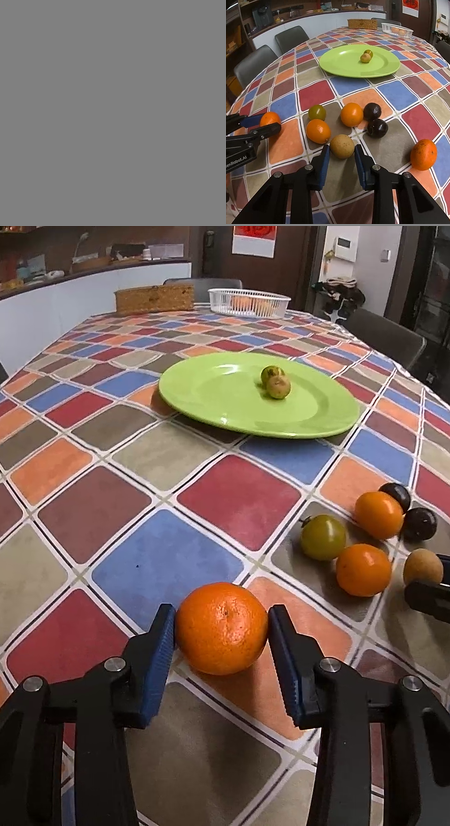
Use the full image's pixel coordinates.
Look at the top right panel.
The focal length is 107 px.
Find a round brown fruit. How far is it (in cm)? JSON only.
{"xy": [342, 146], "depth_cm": 11.2}
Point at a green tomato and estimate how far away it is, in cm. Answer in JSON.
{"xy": [316, 112], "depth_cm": 15.0}
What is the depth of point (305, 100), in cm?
19.8
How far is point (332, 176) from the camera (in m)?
0.119
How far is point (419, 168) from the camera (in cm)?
9.3
